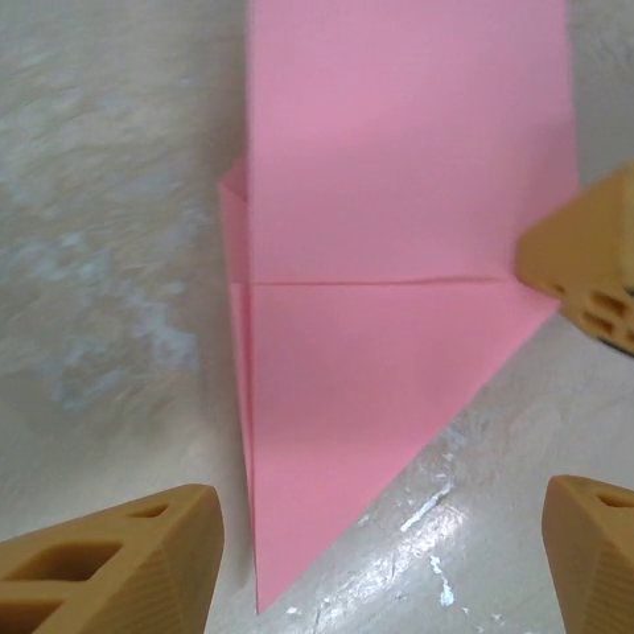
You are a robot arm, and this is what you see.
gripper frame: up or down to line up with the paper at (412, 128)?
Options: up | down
up
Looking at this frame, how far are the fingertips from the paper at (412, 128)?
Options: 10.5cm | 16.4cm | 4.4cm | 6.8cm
10.5cm
